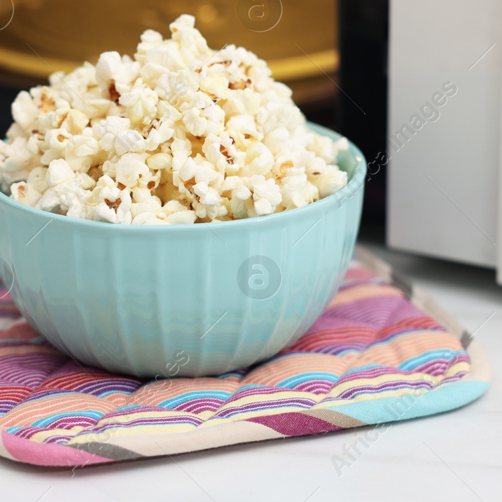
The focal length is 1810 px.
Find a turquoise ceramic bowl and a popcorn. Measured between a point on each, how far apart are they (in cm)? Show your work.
Turquoise ceramic bowl: at (176, 280), depth ≈ 71.2 cm
Popcorn: at (162, 137), depth ≈ 71.4 cm
Gap in the image plane ≈ 5.6 cm
Depth gap = 71.4 − 71.2 = 0.2 cm
Straight-line distance = √(gap in the image plane² + depth gap²) = √(5.6² + 0.2²) = 5.6 cm
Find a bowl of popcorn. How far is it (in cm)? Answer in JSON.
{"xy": [170, 208], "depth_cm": 71.6}
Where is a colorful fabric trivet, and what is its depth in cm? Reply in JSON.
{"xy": [187, 415], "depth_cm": 71.9}
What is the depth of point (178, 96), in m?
0.724
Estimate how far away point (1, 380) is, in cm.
75.1
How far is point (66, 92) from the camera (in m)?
0.753
